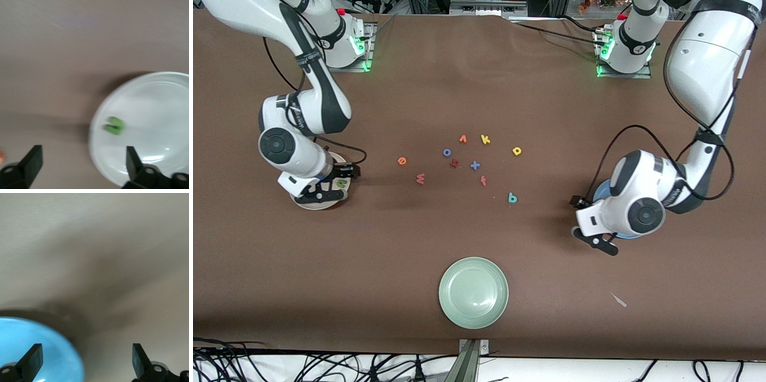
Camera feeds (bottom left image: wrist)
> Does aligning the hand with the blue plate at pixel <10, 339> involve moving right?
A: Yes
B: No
B
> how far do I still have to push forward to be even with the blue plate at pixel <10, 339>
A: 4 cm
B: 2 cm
A
